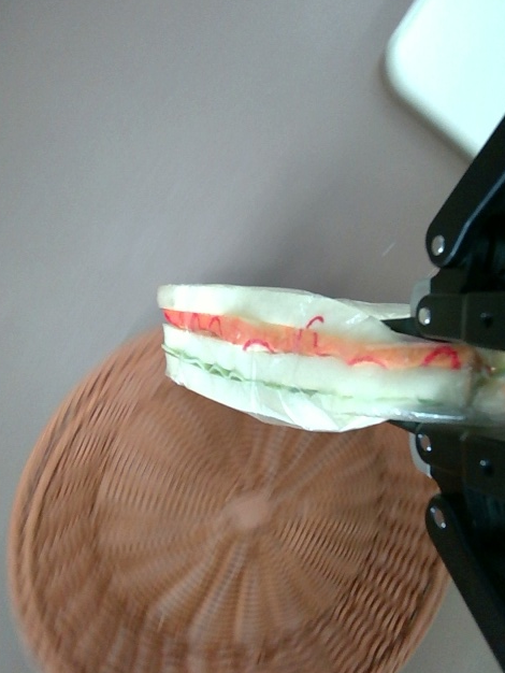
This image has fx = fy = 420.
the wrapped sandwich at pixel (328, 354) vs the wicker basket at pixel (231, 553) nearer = wrapped sandwich
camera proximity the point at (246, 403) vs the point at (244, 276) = point at (246, 403)
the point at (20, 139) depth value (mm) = 279
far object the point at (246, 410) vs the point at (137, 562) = point at (137, 562)
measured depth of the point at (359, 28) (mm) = 319
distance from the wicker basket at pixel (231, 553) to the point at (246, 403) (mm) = 200
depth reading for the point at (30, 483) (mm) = 243
